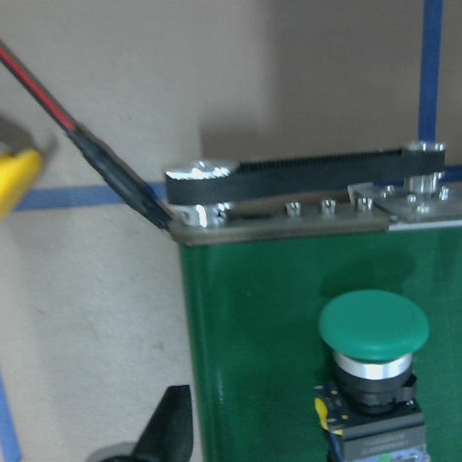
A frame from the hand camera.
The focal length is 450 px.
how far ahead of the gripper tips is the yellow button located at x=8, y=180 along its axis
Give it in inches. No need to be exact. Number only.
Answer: 2
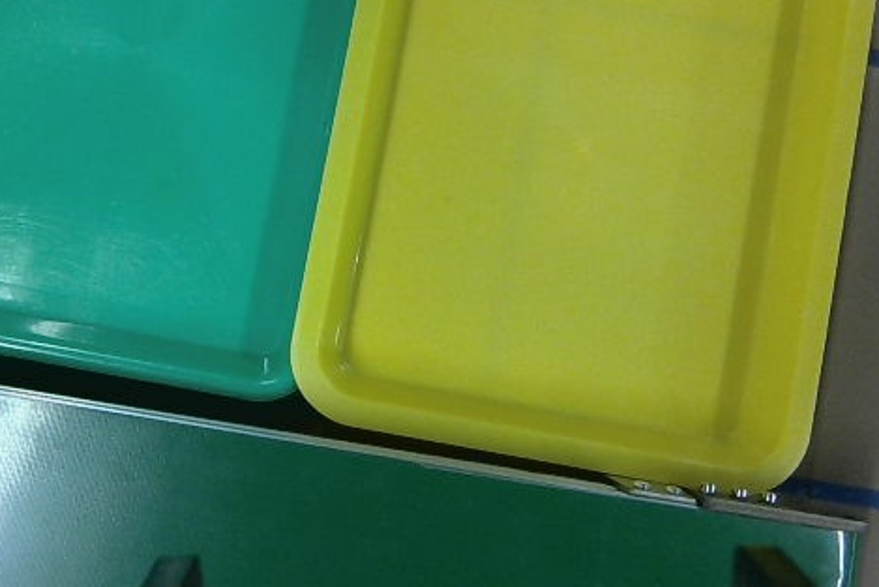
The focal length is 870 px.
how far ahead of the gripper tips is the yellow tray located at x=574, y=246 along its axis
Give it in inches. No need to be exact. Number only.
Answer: 12
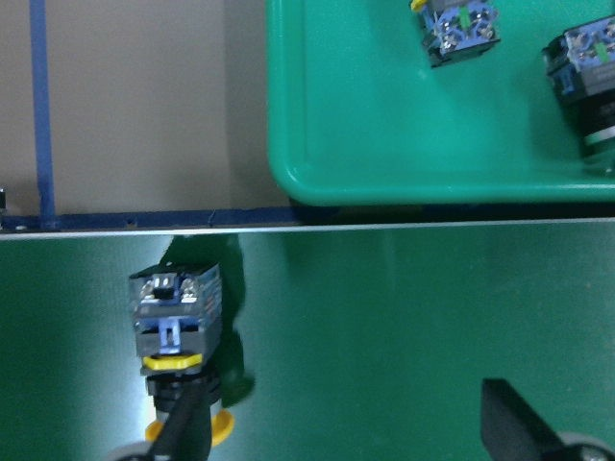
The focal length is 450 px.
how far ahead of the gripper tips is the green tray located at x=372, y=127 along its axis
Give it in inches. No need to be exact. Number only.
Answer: 5
